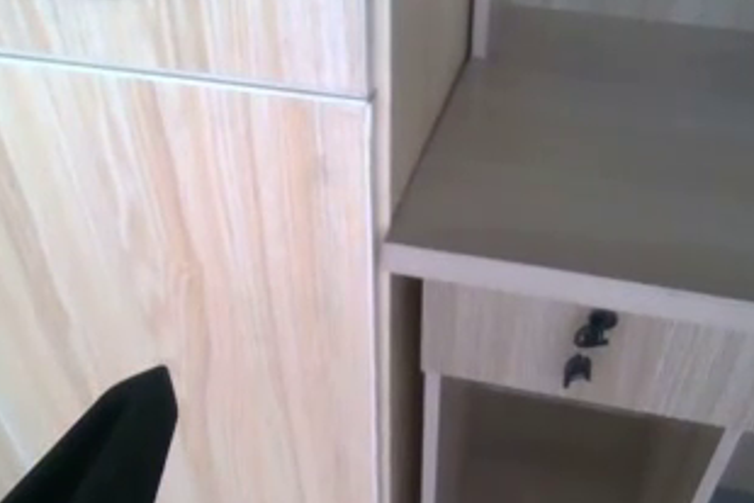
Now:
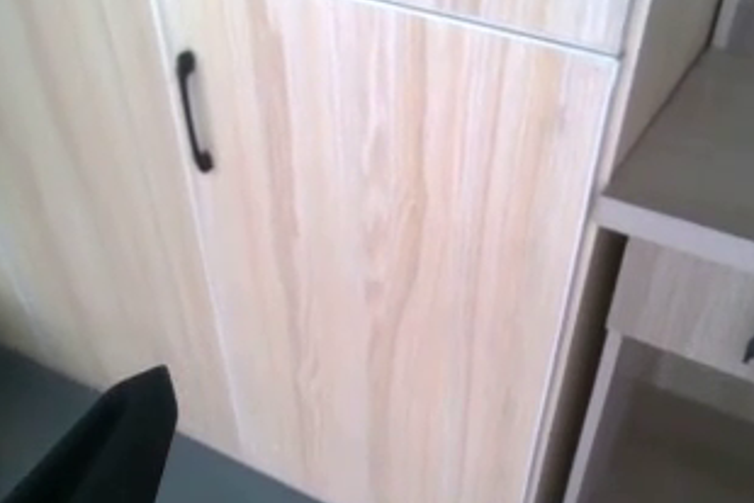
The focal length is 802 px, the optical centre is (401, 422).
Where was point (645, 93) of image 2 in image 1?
[409, 124]
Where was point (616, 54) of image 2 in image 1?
[366, 97]
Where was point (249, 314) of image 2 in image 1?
[39, 413]
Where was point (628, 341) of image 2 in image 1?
[447, 379]
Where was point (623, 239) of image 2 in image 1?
[418, 282]
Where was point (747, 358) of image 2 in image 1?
[568, 380]
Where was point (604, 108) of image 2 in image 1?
[366, 154]
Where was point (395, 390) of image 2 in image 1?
[219, 465]
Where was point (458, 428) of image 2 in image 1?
[295, 492]
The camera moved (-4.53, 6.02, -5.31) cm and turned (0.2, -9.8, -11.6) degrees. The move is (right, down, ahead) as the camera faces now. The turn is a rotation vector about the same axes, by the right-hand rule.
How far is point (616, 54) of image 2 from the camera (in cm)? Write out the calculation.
In image 1: (366, 97)
Lens distortion: small
Corrected for the turn = (366, 97) rotated by (-0.2, 9.8, 11.6) degrees = (570, 109)
Shift in y = 109 - 54 = 55 px
Pixels from centre = 109 - 422 = -313 px
Depth = (focal length × move down - pixels from centre × move ahead) / shift = (802 × 6.02 - (-313) × (-5.31)) / 55 = (4828.04 - 1662.03) / 55 = 3166.01 / 55 = 57.6 cm
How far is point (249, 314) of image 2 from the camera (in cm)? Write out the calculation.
In image 1: (39, 413)
Lens distortion: small
Corrected for the turn = (39, 413) rotated by (-0.2, 9.8, 11.6) degrees = (201, 361)
Shift in x = 201 - 249 = -48 px
Pixels from centre = 201 - 401 = -200 px
Depth = (focal length × move right - pixels from centre × move ahead) / shift = (802 × (-4.53) - (-200) × (-5.31)) / (-48) = (-3633.06 - 1062) / (-48) = -4695.06 / (-48) = 97.8 cm
